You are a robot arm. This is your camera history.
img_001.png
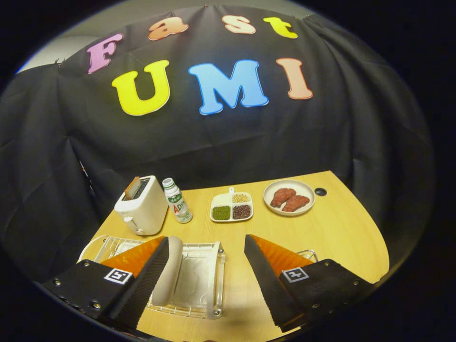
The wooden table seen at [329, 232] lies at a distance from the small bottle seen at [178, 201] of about 0.510 metres.
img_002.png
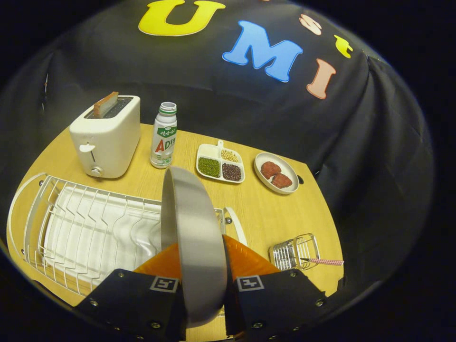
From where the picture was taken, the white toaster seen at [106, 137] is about 0.216 metres away.
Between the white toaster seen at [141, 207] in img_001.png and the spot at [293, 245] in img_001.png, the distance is 0.478 metres.
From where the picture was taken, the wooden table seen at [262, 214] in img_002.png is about 0.416 metres away.
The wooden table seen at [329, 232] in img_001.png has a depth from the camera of 0.382 metres.
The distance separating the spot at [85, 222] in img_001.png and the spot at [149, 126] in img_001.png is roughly 0.793 metres.
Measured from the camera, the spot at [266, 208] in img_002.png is 0.438 metres away.
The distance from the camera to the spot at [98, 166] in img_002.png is 0.251 metres.
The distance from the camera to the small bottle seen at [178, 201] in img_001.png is 0.470 metres.
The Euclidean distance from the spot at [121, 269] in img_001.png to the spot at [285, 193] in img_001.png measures 0.591 metres.
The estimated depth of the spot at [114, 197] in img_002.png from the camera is 0.265 metres.
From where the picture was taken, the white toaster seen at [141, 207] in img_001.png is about 0.410 metres away.
